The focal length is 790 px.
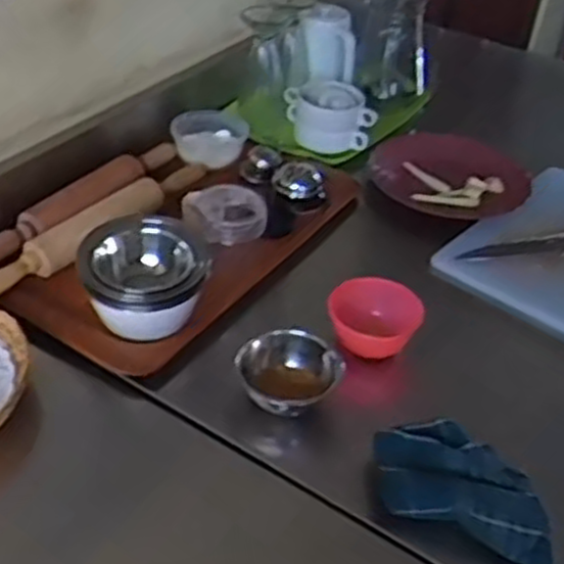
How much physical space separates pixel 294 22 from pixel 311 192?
0.311 m

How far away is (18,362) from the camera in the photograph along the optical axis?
79.9 centimetres

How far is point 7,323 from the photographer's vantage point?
2.739 feet

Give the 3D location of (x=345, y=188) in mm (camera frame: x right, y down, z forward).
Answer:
(93, -137, 1168)

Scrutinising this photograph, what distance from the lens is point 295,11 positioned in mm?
1239

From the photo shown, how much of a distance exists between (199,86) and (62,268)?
18.08 inches

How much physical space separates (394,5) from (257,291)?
1.836 feet

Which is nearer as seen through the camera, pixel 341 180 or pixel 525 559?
pixel 525 559

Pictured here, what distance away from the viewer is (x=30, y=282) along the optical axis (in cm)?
92.8

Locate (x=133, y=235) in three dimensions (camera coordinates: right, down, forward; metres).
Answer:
(-0.165, -0.051, 0.869)

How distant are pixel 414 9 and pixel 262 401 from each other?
77.5 cm

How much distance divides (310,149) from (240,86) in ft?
0.524

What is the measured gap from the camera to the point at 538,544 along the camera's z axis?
714mm

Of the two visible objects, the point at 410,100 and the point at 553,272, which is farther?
the point at 410,100

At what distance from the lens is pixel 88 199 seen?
3.286ft

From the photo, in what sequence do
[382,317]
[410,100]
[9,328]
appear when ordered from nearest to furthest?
1. [9,328]
2. [382,317]
3. [410,100]

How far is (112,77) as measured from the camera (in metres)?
1.065

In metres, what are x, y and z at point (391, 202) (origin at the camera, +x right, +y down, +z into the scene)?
(0.159, -0.115, 1.165)

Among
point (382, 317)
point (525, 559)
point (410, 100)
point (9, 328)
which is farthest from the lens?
point (410, 100)

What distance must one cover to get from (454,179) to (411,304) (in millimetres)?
370

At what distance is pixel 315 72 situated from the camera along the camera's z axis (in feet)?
4.287

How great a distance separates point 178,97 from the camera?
4.131 ft

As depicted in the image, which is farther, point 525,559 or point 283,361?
point 283,361
